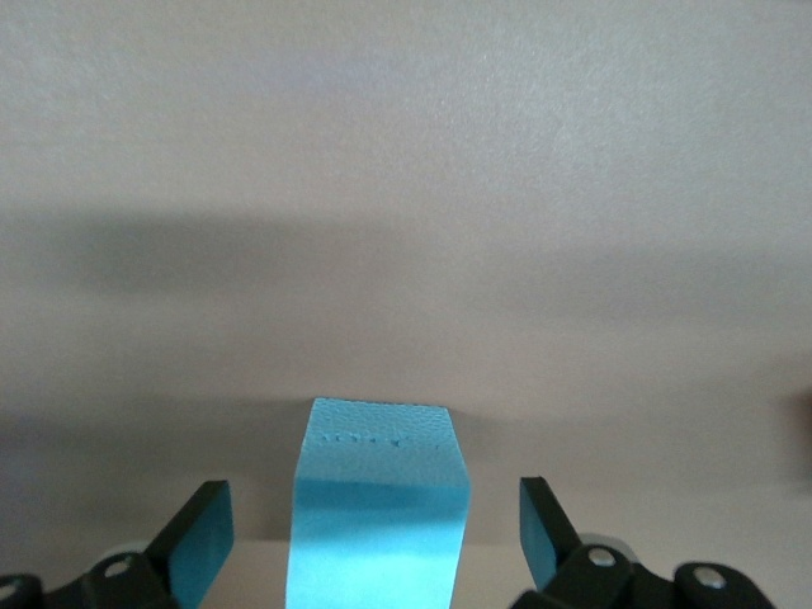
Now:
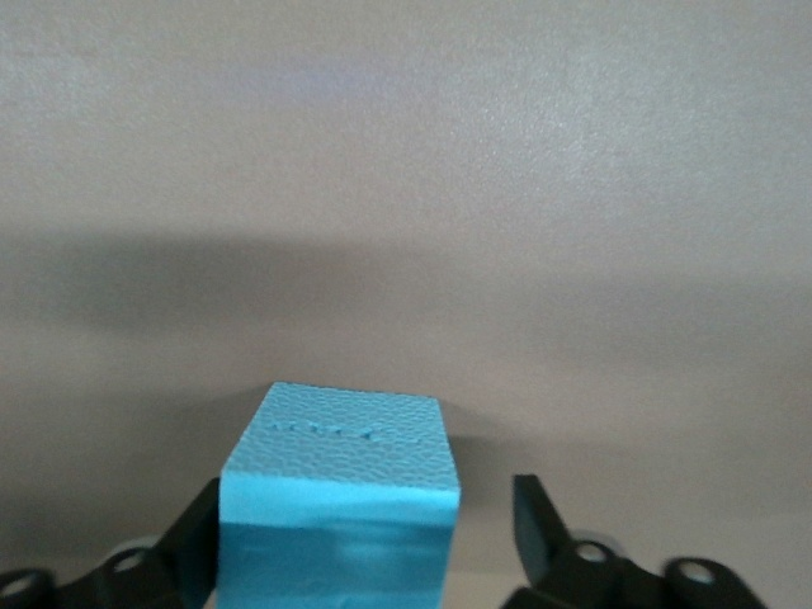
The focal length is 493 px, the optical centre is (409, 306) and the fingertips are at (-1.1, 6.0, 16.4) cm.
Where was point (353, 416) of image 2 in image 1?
[383, 426]
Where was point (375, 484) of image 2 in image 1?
[407, 482]
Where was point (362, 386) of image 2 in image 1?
[384, 396]
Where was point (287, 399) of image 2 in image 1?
[328, 413]
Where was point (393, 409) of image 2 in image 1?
[414, 419]
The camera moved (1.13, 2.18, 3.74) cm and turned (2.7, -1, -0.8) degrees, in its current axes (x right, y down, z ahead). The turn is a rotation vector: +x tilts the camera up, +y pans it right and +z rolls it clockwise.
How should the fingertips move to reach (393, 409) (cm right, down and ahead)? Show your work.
In image 1: (414, 419)
Lens distortion: small
Without the rotation = (414, 419) rotated by (-2.7, 1, 0.8) degrees = (421, 444)
Shift in y = 444 - 409 = 35 px
Pixels from centre = 444 - 306 = 138 px
Depth = (focal length * move down - pixels from centre * move ahead) / shift = (493 * 2.18 - 138 * 3.74) / 35 = (1074.74 - 516.12) / 35 = 558.62 / 35 = 16.0 cm
Right of the camera = (x - centre x) * depth / focal length = (393 - 409) * 16.0 / 493 = -0.5 cm
Down from the camera = (y - centre y) * depth / focal length = (409 - 306) * 16.0 / 493 = 3.3 cm
Offset = (right, down, depth) - fingertips = (-0.5, 3.3, 16.0) - (-1.1, 6.0, 16.4) = (0.6, -2.7, -0.4) cm
Between the fingers? no
